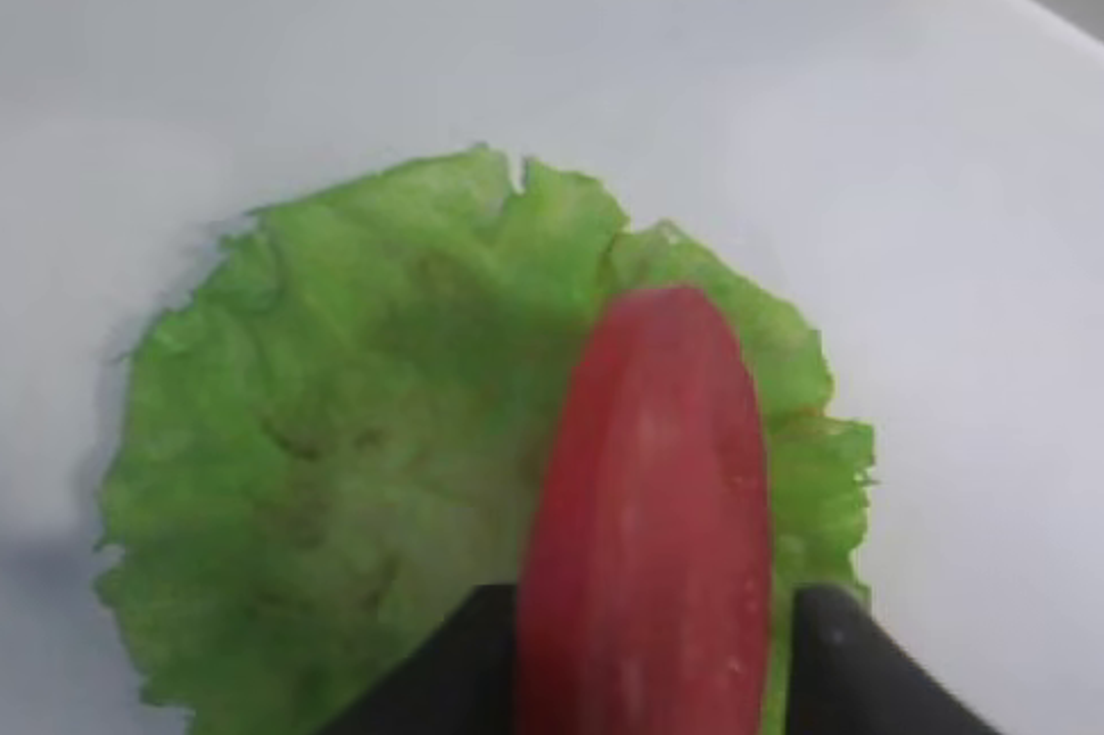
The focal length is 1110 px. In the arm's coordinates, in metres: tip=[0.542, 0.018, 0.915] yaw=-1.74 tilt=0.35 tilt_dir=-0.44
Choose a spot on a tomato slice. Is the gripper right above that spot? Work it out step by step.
Tomato slice: at (645, 715)
Spot straight below the gripper: (664, 668)
Offset right in the image: about -0.004 m
Offset up in the image: about 0.000 m
Image right, in the arm's axes = (cos(yaw), sin(yaw)) = (cos(-1.74), sin(-1.74)) = (-0.168, -0.986)
Image up, in the arm's axes = (-sin(yaw), cos(yaw)) = (0.986, -0.168)
Move = offset right * image right + offset up * image up = -0.004 * (-0.168, -0.986) + 0.000 * (0.986, -0.168) = (0.001, 0.004) m
Target = tip + move = (0.542, 0.018) + (0.001, 0.004) = (0.543, 0.022) m
Distance to move = sqrt(0.001^2 + 0.004^2) = 0.004 m
Lined up (within 0.02 m)? 0.004 < 0.02, so yes
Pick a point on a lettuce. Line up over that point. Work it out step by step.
Lettuce: at (324, 522)
Spot straight below the gripper: (664, 668)
Offset right in the image: about -0.047 m
Offset up in the image: about 0.010 m
Image right, in the arm's axes = (cos(yaw), sin(yaw)) = (cos(-1.74), sin(-1.74)) = (-0.168, -0.986)
Image up, in the arm's axes = (-sin(yaw), cos(yaw)) = (0.986, -0.168)
Move = offset right * image right + offset up * image up = -0.047 * (-0.168, -0.986) + 0.010 * (0.986, -0.168) = (0.018, 0.045) m
Target = tip + move = (0.542, 0.018) + (0.018, 0.045) = (0.560, 0.063) m
Distance to move = sqrt(0.018^2 + 0.045^2) = 0.048 m
Lined up before the move (within 0.02 m)? 0.048 >= 0.02, so no
